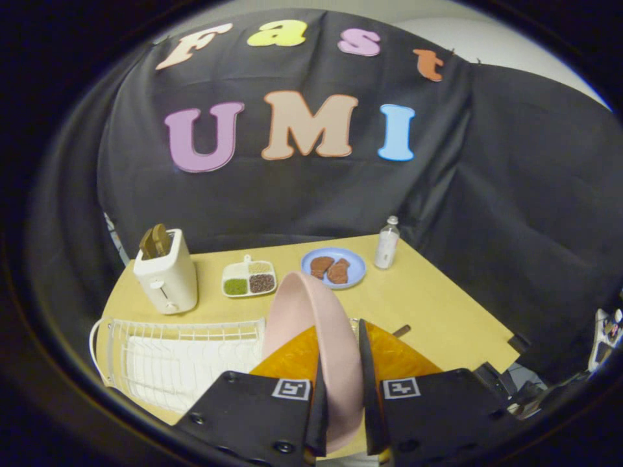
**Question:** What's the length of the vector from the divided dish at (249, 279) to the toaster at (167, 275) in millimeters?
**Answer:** 261

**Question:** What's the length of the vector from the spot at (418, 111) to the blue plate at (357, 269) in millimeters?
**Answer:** 905

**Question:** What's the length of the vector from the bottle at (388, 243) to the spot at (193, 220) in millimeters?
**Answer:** 804

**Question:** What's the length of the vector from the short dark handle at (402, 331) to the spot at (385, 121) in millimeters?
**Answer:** 936

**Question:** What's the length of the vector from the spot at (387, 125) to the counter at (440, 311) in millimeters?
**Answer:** 882

